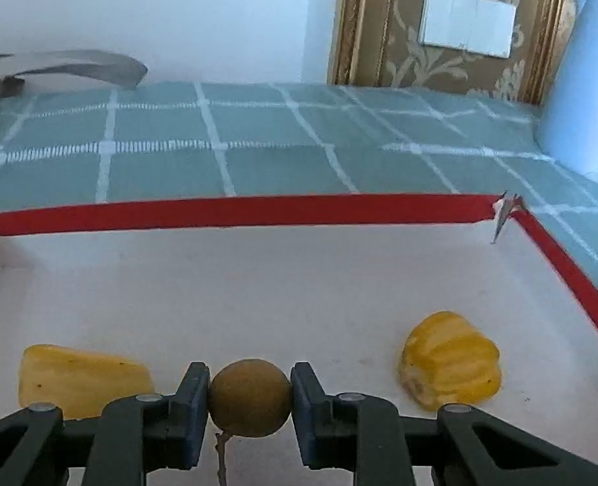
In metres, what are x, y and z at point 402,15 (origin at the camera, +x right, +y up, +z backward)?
(0.149, 0.315, -0.618)

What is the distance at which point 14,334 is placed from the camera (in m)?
0.20

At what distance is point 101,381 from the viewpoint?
0.16 metres

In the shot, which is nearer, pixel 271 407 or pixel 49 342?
pixel 271 407

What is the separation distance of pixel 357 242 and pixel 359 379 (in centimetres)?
9.6

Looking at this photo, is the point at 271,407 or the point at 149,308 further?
the point at 149,308

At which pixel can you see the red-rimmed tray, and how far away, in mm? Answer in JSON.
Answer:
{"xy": [227, 211], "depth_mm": 260}

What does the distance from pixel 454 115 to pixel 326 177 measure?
262mm

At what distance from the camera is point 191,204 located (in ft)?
0.83

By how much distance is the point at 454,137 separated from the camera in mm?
488

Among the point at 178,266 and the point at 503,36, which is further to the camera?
the point at 503,36

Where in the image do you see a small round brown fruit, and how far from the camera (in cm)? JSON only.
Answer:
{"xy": [250, 398], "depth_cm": 12.3}

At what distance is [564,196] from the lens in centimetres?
42.1

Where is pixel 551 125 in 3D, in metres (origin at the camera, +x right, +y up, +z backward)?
(0.296, 0.137, -0.504)

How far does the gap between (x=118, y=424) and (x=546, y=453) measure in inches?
3.13

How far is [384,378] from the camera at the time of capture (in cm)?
21.3

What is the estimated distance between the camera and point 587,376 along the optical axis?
0.736 ft

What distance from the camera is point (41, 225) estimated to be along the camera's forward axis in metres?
0.23

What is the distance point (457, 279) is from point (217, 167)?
0.19 metres
